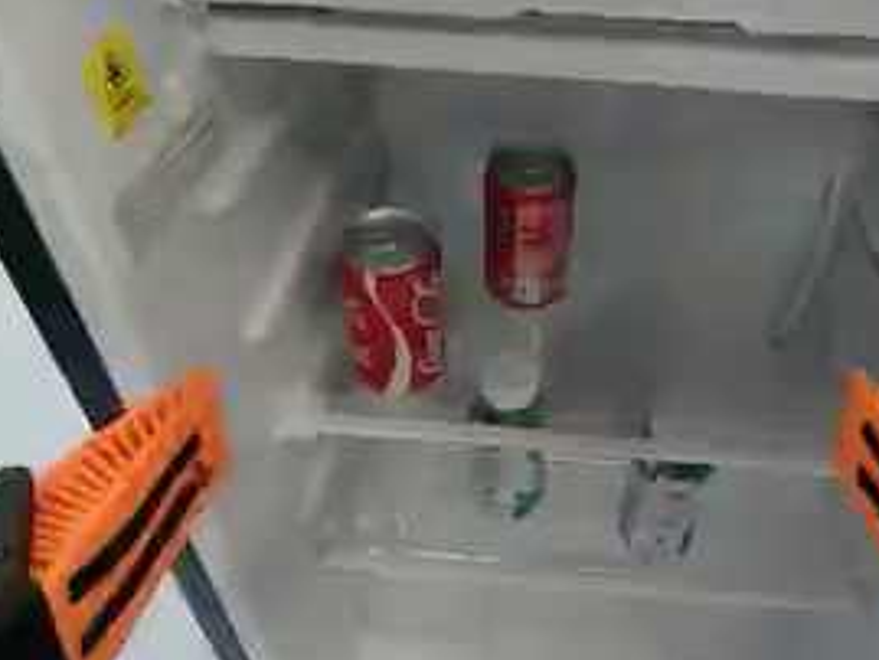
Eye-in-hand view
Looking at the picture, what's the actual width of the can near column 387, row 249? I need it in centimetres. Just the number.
5.2
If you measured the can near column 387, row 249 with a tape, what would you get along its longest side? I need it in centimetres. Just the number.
11.0
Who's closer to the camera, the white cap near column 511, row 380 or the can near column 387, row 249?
can
